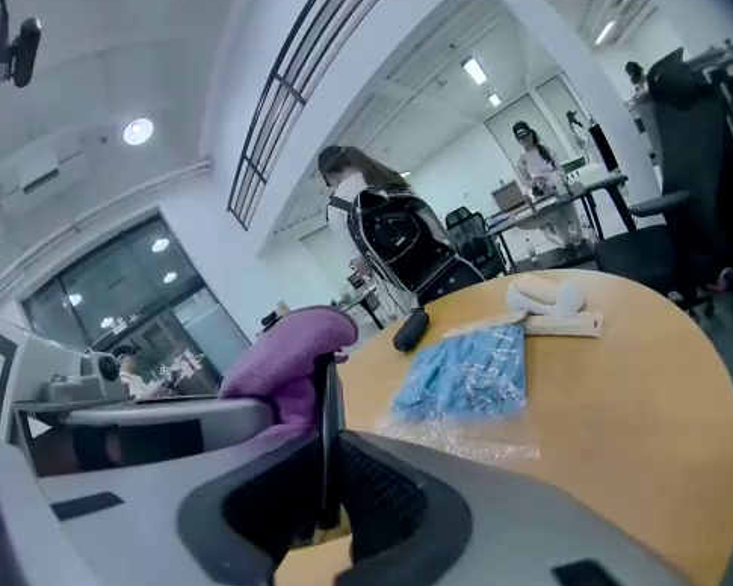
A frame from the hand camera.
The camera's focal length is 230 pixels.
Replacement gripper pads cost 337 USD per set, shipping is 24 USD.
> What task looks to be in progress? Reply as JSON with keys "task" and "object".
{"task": "handling a cloth with the gripper", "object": "purple cloth"}
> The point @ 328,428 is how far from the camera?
0.10 m.
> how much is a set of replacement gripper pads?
337 USD
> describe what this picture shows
A wide-angle gripper view of a bright office-like room, with a purple cloth near the jaws, a round wooden table holding a blue item in clear plastic and a few other things, and several people in the background.
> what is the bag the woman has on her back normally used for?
carrying belongings
